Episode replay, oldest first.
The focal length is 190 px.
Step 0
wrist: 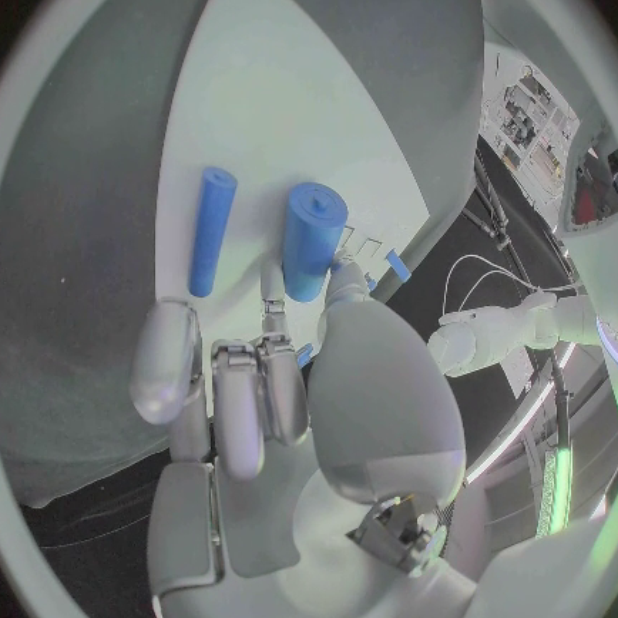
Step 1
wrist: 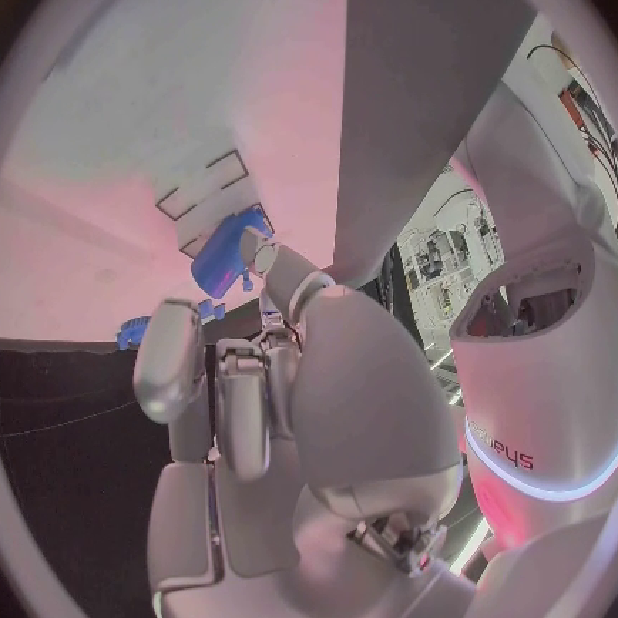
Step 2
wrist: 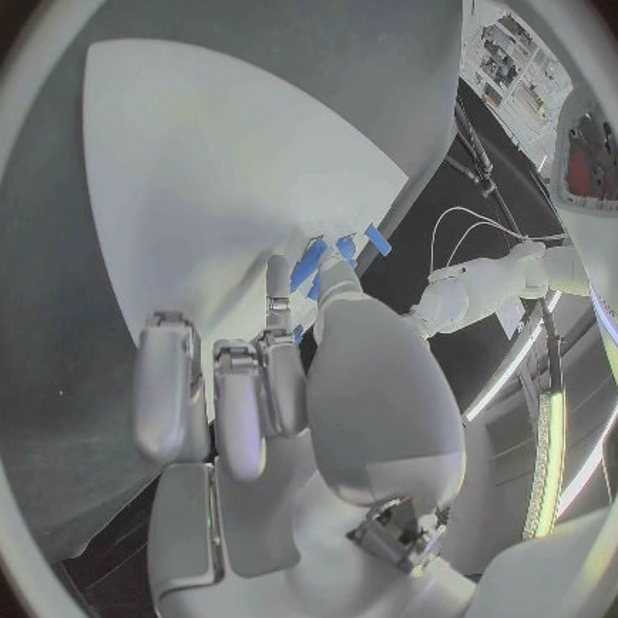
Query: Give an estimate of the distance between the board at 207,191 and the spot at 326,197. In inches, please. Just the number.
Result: 3.5
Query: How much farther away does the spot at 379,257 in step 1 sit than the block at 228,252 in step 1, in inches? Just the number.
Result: 12.5
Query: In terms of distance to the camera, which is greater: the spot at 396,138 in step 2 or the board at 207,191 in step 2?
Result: spot at 396,138 in step 2
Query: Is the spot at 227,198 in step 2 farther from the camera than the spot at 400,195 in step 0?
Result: No
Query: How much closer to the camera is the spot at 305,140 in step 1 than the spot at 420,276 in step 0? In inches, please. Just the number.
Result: 24.2
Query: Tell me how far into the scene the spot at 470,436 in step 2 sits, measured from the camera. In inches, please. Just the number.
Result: 63.1
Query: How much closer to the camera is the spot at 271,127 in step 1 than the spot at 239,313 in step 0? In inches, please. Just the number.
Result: 2.4
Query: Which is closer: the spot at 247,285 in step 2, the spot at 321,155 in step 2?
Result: spot at 321,155 in step 2
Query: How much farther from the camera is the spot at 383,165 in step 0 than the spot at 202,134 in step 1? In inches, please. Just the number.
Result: 2.1
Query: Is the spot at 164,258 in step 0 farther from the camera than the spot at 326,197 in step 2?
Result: No
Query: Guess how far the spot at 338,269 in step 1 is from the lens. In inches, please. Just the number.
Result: 15.6
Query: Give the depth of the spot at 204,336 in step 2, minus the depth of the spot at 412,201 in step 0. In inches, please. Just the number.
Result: -3.3
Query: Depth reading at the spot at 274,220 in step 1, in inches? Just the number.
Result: 6.5
